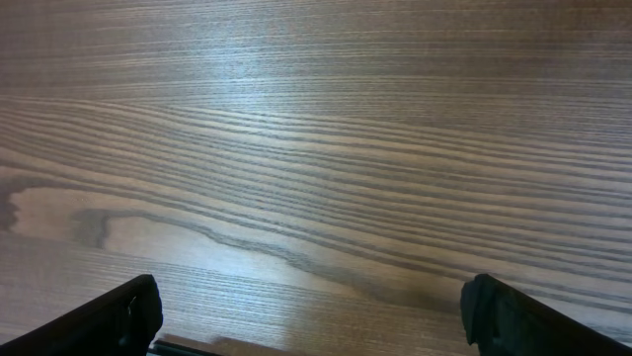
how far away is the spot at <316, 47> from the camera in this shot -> 26.6 centimetres
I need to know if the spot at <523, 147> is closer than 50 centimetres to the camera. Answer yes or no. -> yes
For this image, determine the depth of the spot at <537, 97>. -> 23.3 centimetres
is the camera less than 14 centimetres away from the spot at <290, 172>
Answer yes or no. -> no
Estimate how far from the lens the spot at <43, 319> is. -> 35.7 centimetres
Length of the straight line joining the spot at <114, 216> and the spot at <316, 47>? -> 26.0 centimetres
